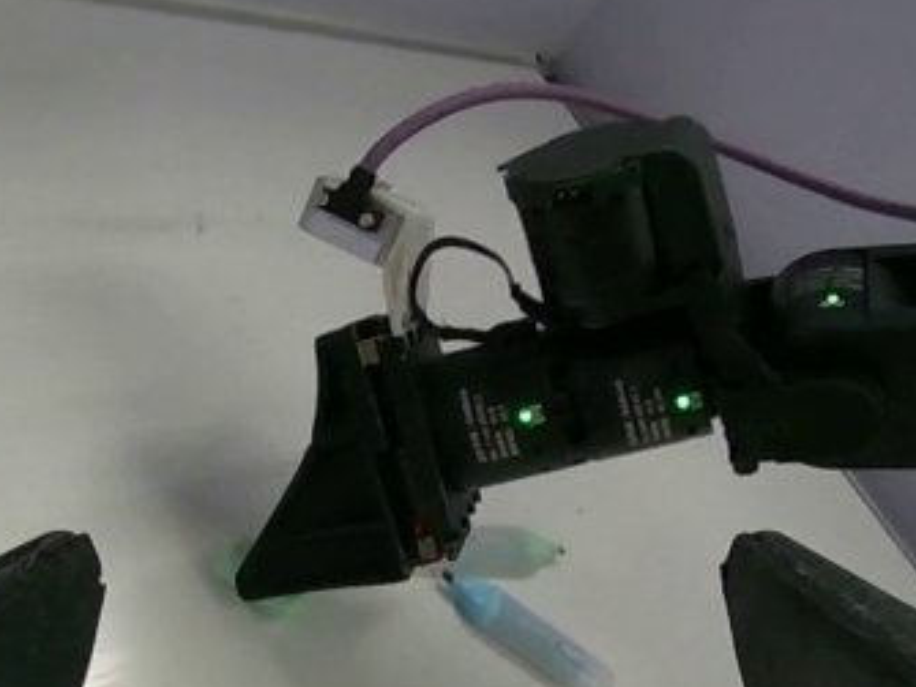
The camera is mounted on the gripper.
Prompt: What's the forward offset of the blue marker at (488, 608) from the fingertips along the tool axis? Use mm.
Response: 181 millimeters

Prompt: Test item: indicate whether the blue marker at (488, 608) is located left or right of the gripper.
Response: right

